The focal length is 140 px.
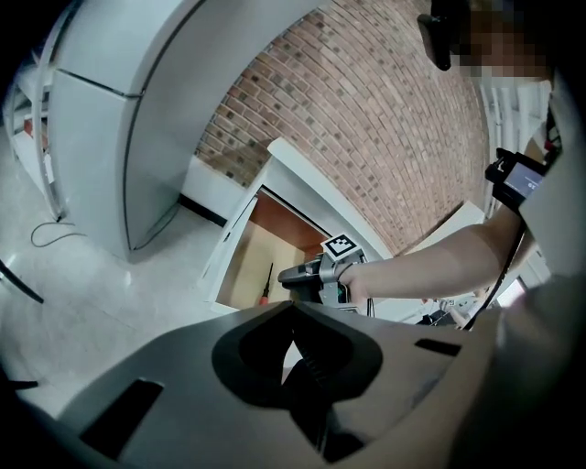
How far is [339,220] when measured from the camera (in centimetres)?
37.3

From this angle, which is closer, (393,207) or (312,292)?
(312,292)

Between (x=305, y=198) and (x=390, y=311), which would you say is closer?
(x=305, y=198)

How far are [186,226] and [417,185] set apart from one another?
5.849 ft

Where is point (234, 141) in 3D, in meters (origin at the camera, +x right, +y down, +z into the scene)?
(-0.326, -0.530, 0.662)

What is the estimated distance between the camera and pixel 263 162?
0.760 meters

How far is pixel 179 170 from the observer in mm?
590

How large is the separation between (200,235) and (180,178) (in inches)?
15.02

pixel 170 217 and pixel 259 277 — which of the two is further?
pixel 170 217

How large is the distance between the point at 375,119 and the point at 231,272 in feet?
3.457

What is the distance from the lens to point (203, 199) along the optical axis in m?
0.826

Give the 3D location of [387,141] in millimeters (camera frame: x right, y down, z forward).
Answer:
(616, -606, 689)

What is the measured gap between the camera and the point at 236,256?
13.52 inches

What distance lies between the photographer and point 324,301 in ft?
0.788

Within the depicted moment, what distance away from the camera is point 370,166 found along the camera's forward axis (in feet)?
2.632

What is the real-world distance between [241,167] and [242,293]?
0.741 metres

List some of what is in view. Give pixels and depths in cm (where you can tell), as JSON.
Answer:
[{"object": "drawer", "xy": [241, 267], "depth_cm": 34.1}, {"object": "cable", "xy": [57, 239]}, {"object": "brick wall", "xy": [385, 120], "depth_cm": 60.2}, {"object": "screwdriver", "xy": [266, 282], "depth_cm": 37.5}]

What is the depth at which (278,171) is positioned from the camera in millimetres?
286
